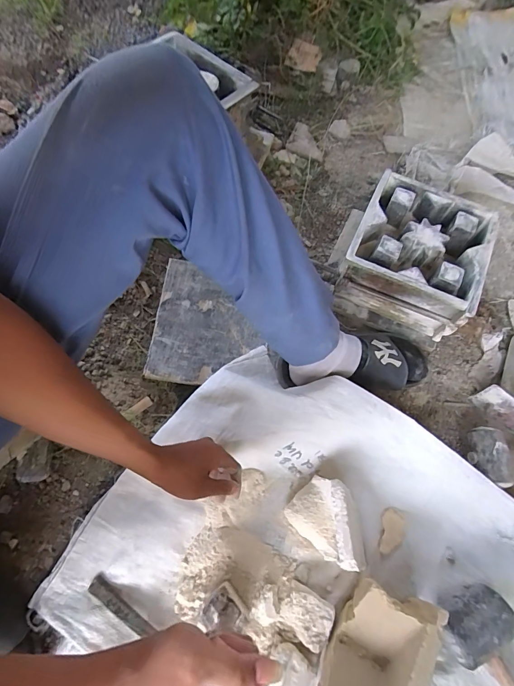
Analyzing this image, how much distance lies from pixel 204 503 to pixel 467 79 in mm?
1284

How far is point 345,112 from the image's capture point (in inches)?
36.46

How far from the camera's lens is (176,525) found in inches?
21.96

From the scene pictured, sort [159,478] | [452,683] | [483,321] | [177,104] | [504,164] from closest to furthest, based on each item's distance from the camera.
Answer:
[177,104] → [159,478] → [452,683] → [483,321] → [504,164]

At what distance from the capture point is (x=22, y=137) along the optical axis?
32.6 cm

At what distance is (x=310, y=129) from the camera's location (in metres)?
0.883

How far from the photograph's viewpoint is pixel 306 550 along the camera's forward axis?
1.853 ft

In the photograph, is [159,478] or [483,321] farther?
[483,321]

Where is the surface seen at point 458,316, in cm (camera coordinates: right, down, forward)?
(34.0, -4.6, 60.5)

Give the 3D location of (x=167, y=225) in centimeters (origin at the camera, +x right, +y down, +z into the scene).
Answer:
(-9.5, -12.3, 37.7)

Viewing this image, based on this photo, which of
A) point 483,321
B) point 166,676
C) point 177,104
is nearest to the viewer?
point 166,676

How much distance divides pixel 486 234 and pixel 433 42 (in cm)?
87.6

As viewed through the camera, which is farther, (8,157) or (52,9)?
(52,9)

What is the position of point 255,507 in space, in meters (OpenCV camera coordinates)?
(-0.002, 0.266, 0.580)

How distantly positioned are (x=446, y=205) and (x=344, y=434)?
1.535 feet

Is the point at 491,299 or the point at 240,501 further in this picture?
the point at 491,299

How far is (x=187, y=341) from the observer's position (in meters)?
0.645

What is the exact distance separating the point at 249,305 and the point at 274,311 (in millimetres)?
35

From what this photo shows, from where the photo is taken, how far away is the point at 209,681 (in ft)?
0.851

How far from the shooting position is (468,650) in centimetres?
46.6

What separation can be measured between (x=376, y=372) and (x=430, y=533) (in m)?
0.271

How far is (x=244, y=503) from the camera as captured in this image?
22.84 inches

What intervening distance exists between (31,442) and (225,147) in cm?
52.8
